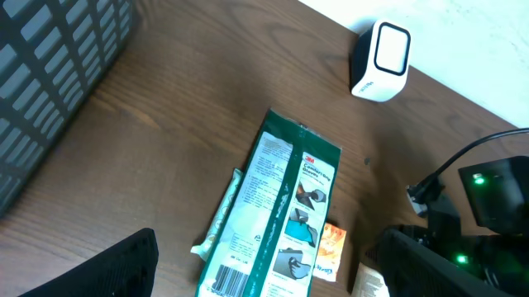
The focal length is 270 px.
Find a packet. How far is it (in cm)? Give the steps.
Location: (201, 250)
Edge pixels: (198, 255), (240, 172)
Size in pixels = √((240 − 198)² + (255 − 172)²) = 93 px
Physical size ≈ 12.4 cm
Distance from the camera = focal length × physical size / size in pixels = 270 × 12.4 / 93 = 36.0 cm
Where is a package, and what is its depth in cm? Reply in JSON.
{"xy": [259, 264], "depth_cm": 32.5}
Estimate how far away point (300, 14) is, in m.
0.521
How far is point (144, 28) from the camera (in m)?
0.400
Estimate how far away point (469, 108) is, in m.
0.636
